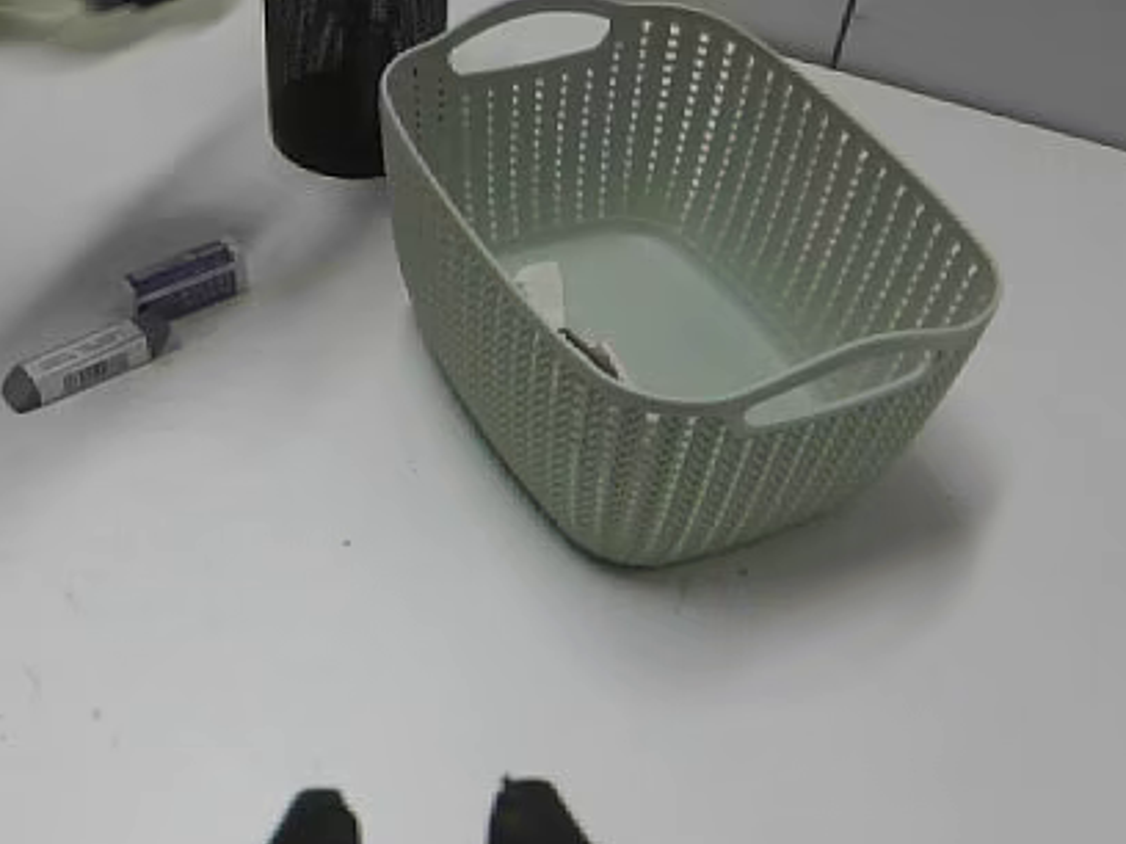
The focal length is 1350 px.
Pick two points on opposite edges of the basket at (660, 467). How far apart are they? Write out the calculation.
Physical size ≈ 17.2 cm
Opposite edges: (467, 417), (826, 98)
Size in pixels = √((826 − 467)² + (417 − 98)²) = 480 px
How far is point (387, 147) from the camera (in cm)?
47.1
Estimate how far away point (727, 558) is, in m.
0.458
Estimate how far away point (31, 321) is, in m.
0.522
